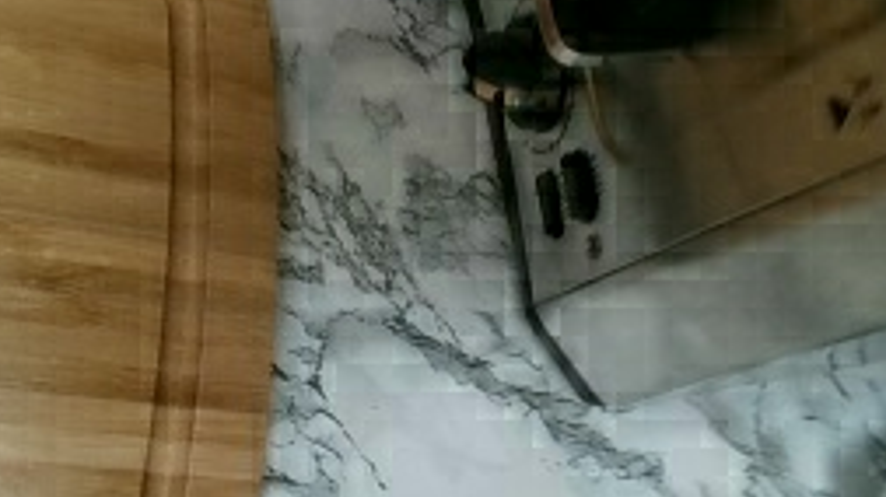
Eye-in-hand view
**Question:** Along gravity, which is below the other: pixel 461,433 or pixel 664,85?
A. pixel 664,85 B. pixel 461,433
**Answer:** B

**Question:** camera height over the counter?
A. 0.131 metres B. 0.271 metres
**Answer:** B

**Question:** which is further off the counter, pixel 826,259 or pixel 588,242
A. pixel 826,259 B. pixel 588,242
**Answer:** A

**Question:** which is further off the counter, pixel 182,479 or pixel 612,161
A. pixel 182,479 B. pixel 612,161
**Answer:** B

